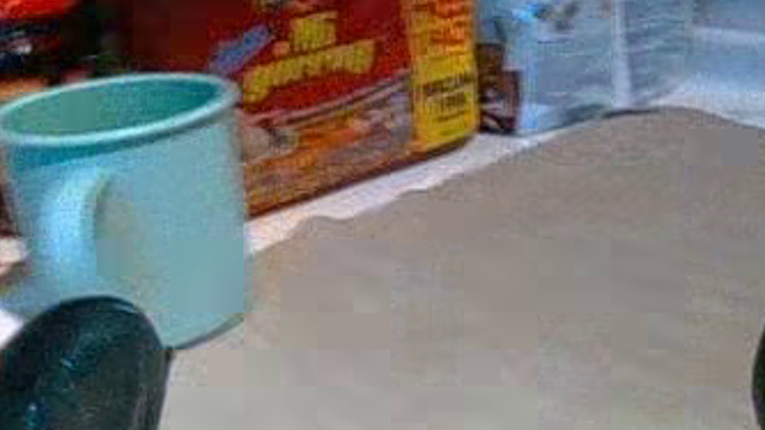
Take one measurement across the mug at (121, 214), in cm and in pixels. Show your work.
Actual size ≈ 7.5 cm
Endpoints: (16, 223), (242, 204)
Size in pixels = √((242 − 16)² + (223 − 204)²) = 227 px
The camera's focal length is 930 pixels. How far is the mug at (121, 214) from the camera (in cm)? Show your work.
Depth = focal length × actual size / size in pixels = 930 × 7.5 / 227 = 30.7 cm
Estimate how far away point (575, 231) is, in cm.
38.9
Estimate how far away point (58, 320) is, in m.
0.088
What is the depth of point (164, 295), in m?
0.311
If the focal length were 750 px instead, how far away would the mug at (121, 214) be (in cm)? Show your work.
Depth = focal length × actual size / size in pixels = 750 × 7.5 / 227 = 24.8 cm
